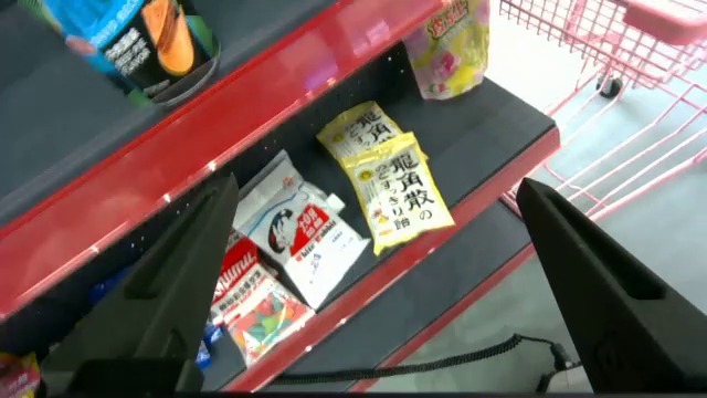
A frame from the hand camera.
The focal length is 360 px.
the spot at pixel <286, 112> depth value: 24 cm
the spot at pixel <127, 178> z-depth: 21 cm
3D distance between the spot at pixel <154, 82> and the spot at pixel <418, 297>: 83 cm
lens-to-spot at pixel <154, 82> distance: 20 cm
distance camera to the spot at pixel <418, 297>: 93 cm
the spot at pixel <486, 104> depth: 67 cm
